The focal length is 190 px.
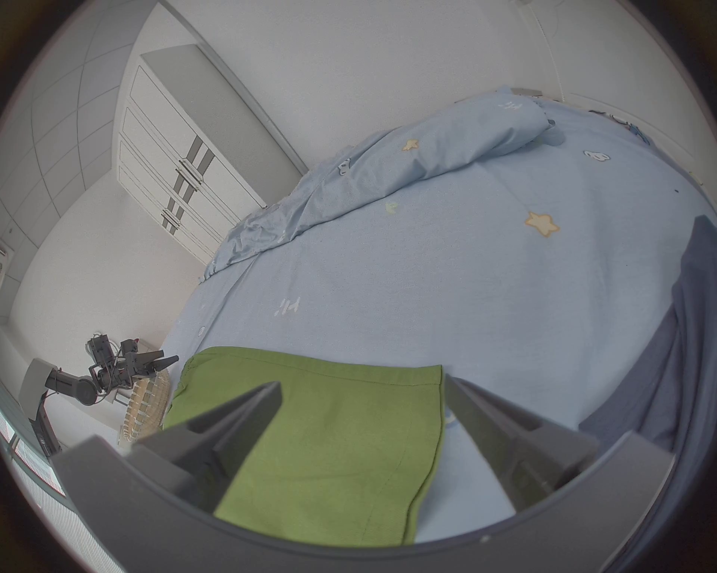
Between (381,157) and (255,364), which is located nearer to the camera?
(255,364)

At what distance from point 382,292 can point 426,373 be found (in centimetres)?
9.7

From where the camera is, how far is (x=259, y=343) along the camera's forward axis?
263mm

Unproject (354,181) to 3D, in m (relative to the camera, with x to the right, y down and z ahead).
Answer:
(-0.005, -0.221, 0.373)

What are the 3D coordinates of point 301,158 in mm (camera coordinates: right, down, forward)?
(-437, -1005, 1307)

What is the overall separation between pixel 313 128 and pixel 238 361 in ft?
4.911

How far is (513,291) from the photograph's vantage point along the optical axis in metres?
0.128

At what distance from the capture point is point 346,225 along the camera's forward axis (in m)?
0.352

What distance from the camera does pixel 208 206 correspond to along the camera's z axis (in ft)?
3.923

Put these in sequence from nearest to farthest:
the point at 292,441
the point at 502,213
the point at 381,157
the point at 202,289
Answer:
1. the point at 292,441
2. the point at 502,213
3. the point at 381,157
4. the point at 202,289

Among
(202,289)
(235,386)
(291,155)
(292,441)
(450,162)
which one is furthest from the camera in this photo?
(291,155)

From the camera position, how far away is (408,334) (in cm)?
15.8

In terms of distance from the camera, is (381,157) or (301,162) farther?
(301,162)

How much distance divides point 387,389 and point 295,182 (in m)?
1.558

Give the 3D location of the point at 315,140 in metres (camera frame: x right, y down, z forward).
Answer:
(-0.302, -1.057, 1.175)

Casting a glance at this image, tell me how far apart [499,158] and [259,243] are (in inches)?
25.40

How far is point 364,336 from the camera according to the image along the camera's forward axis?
180 mm

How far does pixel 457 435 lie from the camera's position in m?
0.094

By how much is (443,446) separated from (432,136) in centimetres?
43.0

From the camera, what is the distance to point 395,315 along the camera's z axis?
17.7 centimetres

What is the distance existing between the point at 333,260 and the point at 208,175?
1.354m

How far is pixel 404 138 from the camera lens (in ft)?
1.079

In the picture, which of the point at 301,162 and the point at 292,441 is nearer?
the point at 292,441
